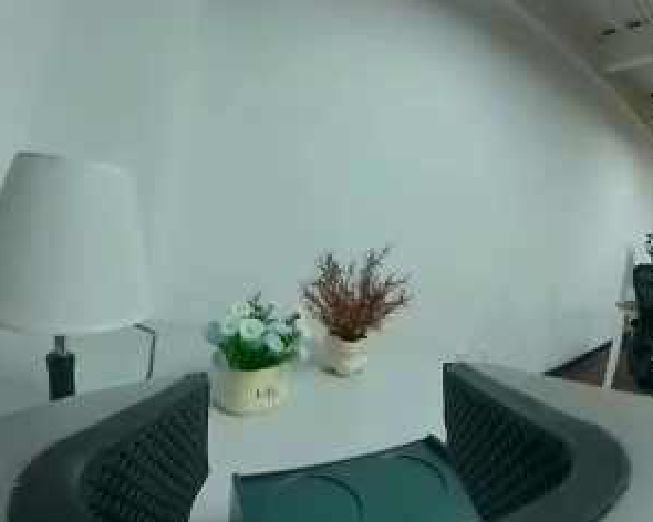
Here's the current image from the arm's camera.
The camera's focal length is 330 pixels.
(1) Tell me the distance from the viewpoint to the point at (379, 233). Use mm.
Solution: Roughly 1434 millimetres.
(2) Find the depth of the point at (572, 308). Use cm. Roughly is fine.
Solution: Roughly 232 centimetres.
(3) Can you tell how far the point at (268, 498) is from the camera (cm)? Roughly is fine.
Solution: About 29 centimetres from the camera.
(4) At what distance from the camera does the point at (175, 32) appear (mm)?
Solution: It's about 763 millimetres away.
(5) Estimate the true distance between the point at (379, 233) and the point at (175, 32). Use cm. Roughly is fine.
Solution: They're about 109 centimetres apart.
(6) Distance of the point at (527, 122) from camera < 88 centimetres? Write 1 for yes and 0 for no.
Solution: 0
